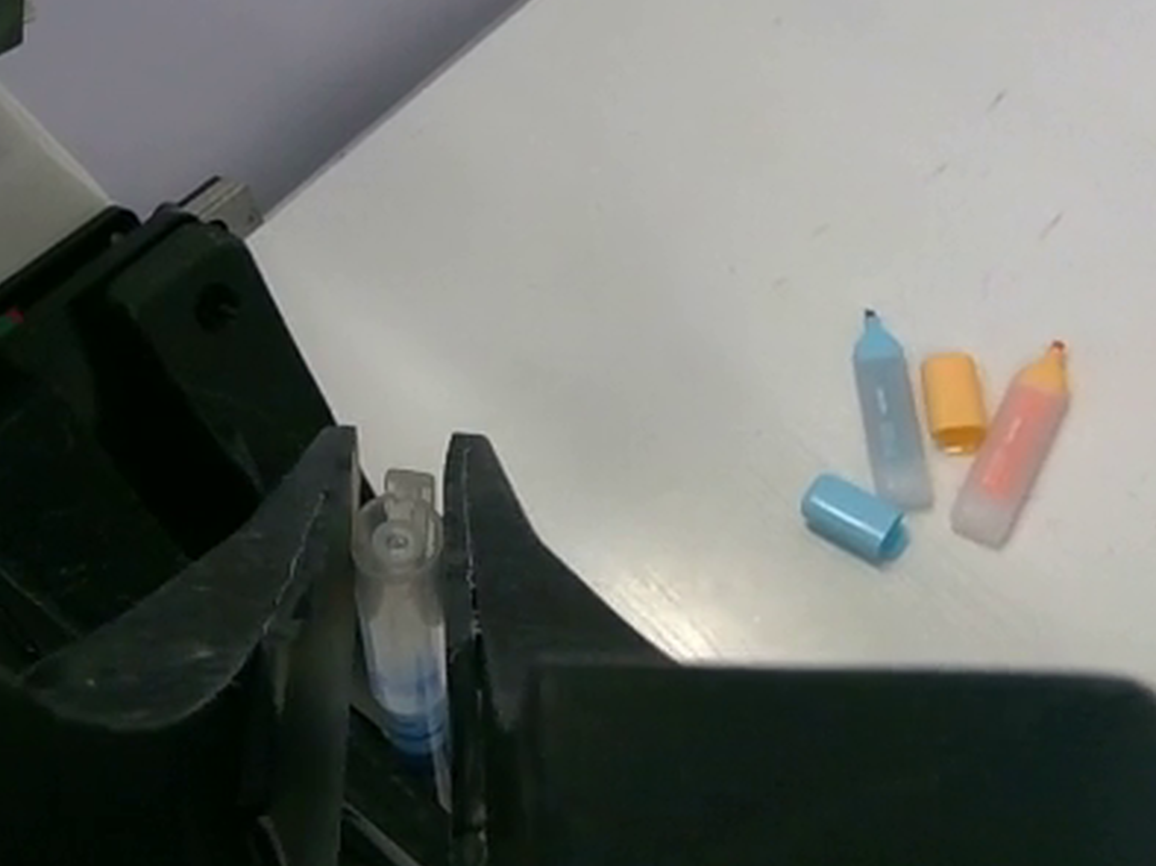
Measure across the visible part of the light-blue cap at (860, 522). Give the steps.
True size: about 4.7 cm
Opposite edges: (808, 493), (905, 547)
Size in the image = sqrt((905 - 808)^2 + (547 - 493)^2) = 111 px
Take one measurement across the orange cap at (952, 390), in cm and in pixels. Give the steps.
True size: about 4.7 cm
Opposite edges: (946, 353), (963, 454)
Size in the image = sqrt((963 - 946)^2 + (454 - 353)^2) = 102 px
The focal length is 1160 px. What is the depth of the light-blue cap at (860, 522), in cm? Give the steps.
Distance = focal length * true size / size in the image = 1160 * 4.7 / 111 = 49.1 cm
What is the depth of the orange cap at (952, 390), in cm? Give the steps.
Distance = focal length * true size / size in the image = 1160 * 4.7 / 102 = 53.5 cm
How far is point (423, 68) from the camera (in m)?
0.83
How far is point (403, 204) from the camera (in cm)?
72.7
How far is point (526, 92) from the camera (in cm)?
74.4
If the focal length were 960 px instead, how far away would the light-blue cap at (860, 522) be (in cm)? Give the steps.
Distance = focal length * true size / size in the image = 960 * 4.7 / 111 = 40.6 cm
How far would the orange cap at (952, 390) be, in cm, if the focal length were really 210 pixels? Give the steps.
Distance = focal length * true size / size in the image = 210 * 4.7 / 102 = 9.7 cm
